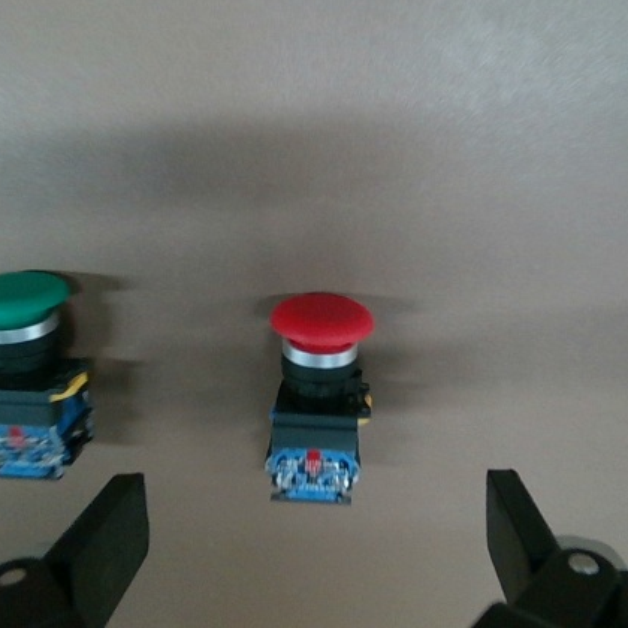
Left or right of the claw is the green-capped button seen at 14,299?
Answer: Left
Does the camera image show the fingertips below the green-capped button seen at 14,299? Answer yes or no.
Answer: Yes
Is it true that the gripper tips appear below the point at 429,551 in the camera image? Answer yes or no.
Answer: No
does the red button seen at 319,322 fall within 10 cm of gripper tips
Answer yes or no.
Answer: Yes
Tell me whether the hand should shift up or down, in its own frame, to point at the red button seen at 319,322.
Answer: Up
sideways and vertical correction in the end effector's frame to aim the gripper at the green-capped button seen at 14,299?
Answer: Left: 11.4 cm, up: 4.4 cm
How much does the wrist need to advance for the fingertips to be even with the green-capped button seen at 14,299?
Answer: Roughly 5.4 cm
